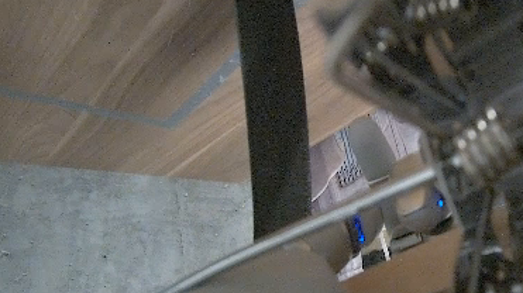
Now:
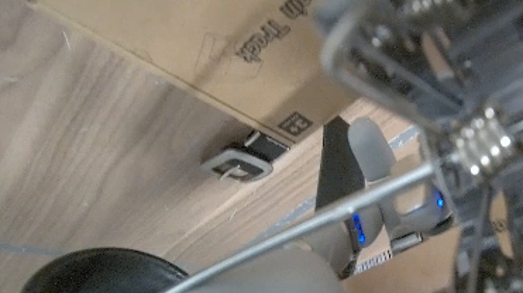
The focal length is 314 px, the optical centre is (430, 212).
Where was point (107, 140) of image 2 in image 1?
out of view
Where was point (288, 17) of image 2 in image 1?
out of view
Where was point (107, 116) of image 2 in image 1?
out of view
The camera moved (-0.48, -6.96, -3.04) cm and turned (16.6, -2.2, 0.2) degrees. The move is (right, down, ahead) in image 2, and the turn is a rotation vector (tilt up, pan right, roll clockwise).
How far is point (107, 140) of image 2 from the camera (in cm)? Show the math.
In image 1: out of view, so can't triangulate
Estimated depth ≈ 29.8 cm
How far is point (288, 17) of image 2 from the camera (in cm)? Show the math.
In image 1: out of view, so can't triangulate
Estimated depth ≈ 17.1 cm
